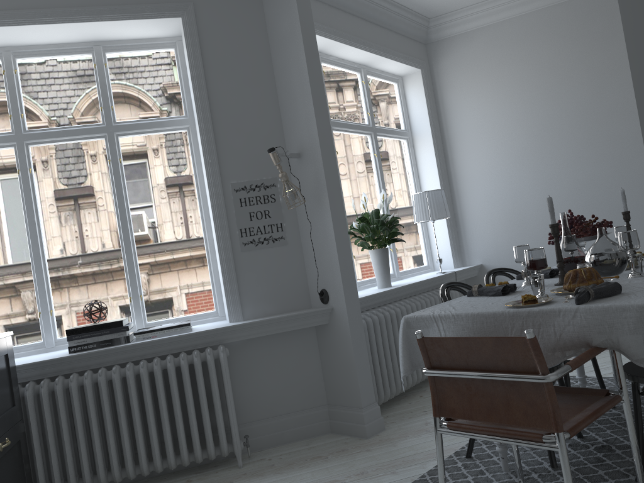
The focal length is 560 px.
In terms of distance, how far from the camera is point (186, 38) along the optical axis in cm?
367

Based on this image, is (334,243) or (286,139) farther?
(286,139)

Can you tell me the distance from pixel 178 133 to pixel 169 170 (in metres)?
0.27

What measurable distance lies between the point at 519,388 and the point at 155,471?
2.49 metres

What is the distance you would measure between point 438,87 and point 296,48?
2.54 metres

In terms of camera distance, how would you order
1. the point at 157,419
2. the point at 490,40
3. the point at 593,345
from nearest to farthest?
the point at 593,345
the point at 157,419
the point at 490,40

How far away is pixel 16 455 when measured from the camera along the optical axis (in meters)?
2.88

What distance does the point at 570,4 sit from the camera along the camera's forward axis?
5.20 metres

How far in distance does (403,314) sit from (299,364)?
39.1 inches

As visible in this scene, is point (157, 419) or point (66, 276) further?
point (66, 276)

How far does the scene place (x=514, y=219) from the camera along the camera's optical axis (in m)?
5.48

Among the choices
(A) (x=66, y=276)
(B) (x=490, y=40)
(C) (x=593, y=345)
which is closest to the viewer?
(C) (x=593, y=345)

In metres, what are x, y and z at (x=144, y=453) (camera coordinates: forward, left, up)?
(3.22, 1.02, -1.22)

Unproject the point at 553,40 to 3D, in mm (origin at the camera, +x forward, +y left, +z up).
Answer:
(5273, -2185, 1900)

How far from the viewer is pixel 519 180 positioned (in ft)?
17.9

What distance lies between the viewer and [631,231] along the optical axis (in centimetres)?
252

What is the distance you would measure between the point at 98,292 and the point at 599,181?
440cm

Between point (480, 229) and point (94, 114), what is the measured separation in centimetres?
371

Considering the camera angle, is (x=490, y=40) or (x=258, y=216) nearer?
(x=258, y=216)

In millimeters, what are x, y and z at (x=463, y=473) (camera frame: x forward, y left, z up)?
(2734, -692, -1136)

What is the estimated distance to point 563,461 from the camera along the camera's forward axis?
1.73 metres

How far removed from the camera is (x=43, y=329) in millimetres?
3653

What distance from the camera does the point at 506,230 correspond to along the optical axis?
5.51 meters
